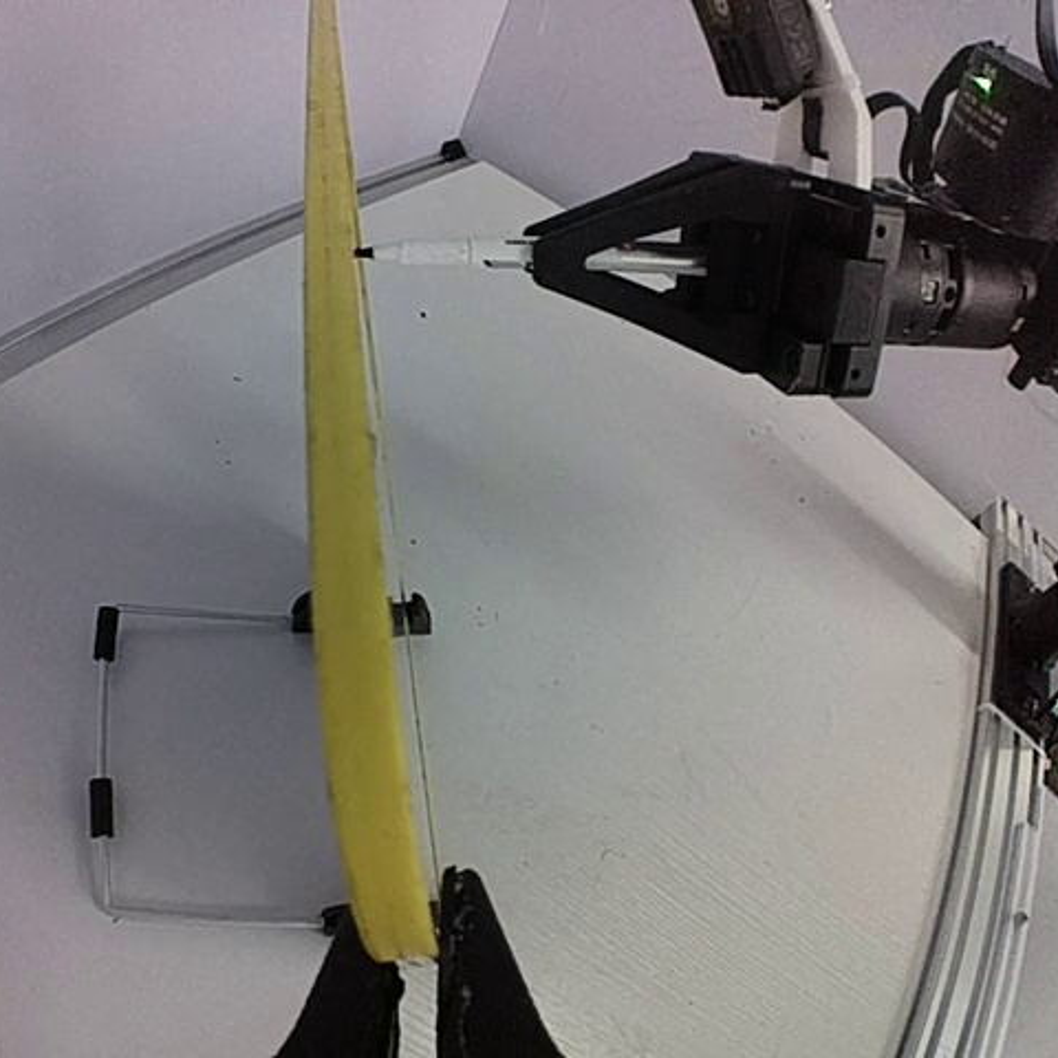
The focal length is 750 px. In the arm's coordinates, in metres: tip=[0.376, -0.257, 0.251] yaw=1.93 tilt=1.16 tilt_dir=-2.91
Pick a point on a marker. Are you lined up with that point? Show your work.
Marker: pixel (644, 258)
Going straight down, the gripper lands at: (276, 990)
Offset right in the picture: about 0.069 m
Offset up in the picture: about 0.182 m
Picture right, in the arm's axes = (cos(yaw), sin(yaw)) = (cos(1.93), sin(1.93)) = (-0.352, 0.936)
Picture up, in the arm's axes = (-sin(yaw), cos(yaw)) = (-0.936, -0.352)
Move = offset right * picture right + offset up * picture up = 0.069 * (-0.352, 0.936) + 0.182 * (-0.936, -0.352) = (-0.195, 0.001) m
Goal = tip + move = (0.376, -0.257) + (-0.195, 0.001) = (0.181, -0.256) m
Distance to move = sqrt((-0.195)^2 + 0.001^2) = 0.195 m
Lined up (within 0.02 m)? 0.195 >= 0.02, so no
